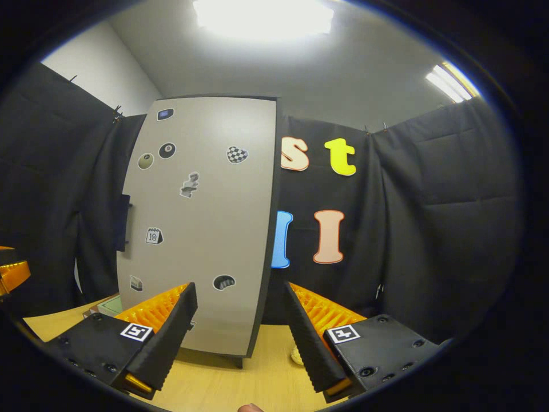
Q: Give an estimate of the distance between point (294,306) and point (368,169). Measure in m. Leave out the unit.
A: 1.155
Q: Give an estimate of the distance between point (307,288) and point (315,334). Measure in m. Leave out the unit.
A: 0.919
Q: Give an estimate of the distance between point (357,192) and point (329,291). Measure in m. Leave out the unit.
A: 0.656
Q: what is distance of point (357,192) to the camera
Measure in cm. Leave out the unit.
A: 102.3
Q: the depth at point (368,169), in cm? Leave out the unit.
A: 103.9
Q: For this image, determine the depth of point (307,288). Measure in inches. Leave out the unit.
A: 34.4
